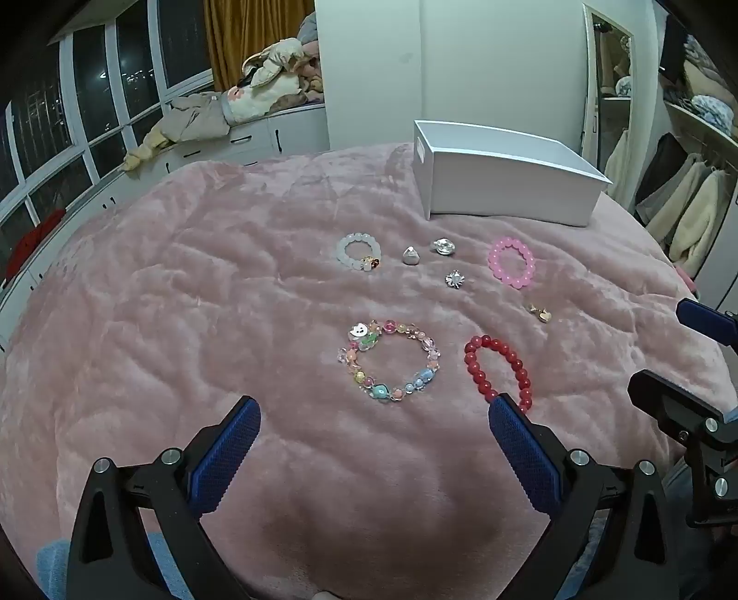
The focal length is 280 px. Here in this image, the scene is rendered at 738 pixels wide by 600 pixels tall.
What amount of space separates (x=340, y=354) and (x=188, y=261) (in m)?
0.253

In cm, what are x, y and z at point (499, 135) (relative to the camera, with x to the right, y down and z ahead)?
(22.5, -32.3, 38.8)

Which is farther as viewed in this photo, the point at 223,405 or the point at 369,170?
the point at 369,170

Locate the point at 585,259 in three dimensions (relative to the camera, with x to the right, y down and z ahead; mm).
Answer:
(291, -80, 301)

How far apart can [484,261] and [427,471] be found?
23.6 cm

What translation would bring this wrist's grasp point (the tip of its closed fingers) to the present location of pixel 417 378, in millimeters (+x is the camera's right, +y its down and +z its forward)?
(36, 12, 86)

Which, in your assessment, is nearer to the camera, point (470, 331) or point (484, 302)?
point (470, 331)

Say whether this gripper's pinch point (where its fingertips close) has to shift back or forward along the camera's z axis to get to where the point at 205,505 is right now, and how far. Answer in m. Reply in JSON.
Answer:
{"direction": "back", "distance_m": 0.074}

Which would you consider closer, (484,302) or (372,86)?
(484,302)

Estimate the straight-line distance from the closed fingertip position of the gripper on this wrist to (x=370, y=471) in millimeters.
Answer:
79

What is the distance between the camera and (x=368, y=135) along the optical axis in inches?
38.89

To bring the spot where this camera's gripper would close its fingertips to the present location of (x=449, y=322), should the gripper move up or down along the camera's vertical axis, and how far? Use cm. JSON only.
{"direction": "up", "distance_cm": 3.1}

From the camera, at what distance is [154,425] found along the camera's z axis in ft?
0.589

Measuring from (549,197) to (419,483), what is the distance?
392mm

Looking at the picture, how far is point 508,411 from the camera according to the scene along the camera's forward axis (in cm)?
9.1

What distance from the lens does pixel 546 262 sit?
11.69 inches

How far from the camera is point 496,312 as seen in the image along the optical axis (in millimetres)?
257

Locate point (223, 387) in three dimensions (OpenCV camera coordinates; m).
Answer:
(-0.126, 0.059, 0.212)

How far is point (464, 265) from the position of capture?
303mm

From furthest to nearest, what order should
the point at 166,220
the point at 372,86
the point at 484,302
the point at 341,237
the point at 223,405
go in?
the point at 372,86
the point at 166,220
the point at 341,237
the point at 484,302
the point at 223,405

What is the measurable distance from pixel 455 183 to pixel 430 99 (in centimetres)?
98.1

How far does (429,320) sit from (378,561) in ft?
0.664

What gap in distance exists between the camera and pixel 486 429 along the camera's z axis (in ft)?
0.604

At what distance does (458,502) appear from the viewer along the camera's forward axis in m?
0.152

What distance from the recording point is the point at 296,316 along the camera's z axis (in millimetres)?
261

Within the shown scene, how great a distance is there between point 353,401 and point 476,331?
0.126 m

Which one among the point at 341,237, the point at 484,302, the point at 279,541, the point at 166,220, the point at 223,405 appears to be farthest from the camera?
the point at 166,220
